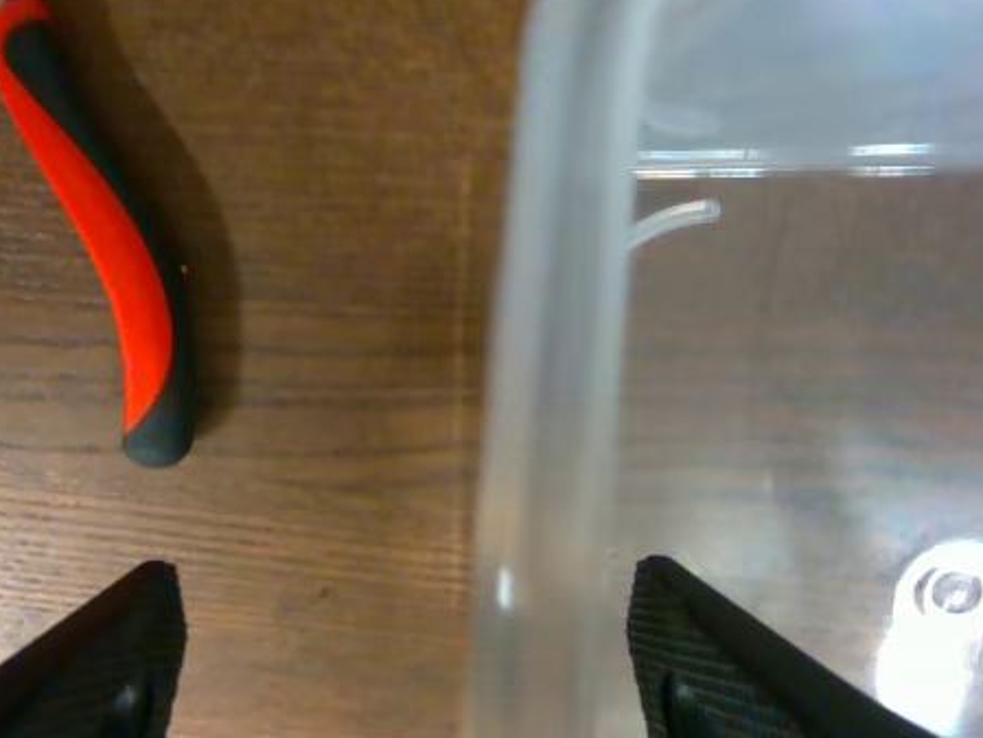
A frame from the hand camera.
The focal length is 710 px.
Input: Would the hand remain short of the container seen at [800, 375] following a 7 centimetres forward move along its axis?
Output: Nope.
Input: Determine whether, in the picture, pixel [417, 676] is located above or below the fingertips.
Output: Below.
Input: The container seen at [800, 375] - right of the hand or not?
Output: Yep.
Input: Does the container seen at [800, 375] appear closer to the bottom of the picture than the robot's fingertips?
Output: Nope.
